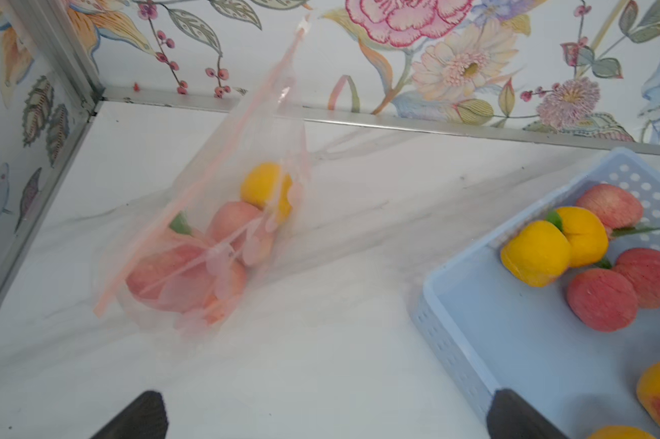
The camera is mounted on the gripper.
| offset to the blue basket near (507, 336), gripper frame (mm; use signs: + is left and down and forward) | [-187, +177, +204] |
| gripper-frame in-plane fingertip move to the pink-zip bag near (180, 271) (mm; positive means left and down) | [+104, +50] |
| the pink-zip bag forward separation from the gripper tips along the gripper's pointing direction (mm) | 134 |
